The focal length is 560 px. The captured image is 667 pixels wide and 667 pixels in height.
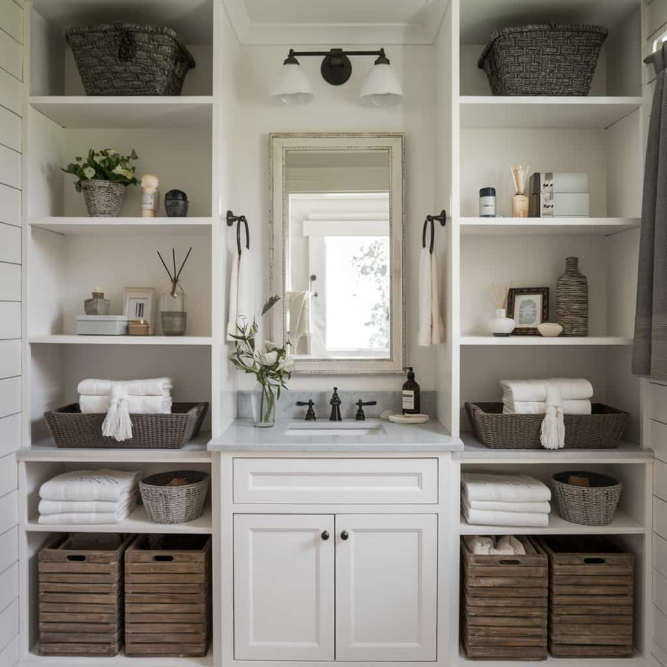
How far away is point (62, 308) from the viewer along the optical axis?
2.46 metres

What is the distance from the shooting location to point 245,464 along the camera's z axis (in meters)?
2.04

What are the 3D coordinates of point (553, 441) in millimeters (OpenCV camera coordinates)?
(811, 400, 2082)

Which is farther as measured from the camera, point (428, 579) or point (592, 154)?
point (592, 154)

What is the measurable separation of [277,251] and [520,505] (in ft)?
4.73

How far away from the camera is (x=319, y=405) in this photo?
2.53 metres

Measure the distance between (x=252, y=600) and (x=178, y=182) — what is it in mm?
1740

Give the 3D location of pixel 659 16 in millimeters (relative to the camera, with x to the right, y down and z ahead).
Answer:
(1183, -1150, 2049)

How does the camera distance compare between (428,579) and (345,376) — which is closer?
(428,579)

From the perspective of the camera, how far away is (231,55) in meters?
2.35

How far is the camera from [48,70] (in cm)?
232

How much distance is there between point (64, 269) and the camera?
249 cm

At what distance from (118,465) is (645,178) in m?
2.41

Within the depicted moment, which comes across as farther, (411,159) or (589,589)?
(411,159)

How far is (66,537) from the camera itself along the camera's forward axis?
2387mm

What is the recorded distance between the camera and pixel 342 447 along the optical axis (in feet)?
6.61

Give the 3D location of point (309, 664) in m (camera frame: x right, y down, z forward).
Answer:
(-0.09, 1.20, 2.05)

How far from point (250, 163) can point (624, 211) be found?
1.59m

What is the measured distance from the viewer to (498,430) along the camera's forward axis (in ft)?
6.98

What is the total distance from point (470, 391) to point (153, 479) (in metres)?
1.42

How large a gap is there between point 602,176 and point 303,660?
2.31 meters
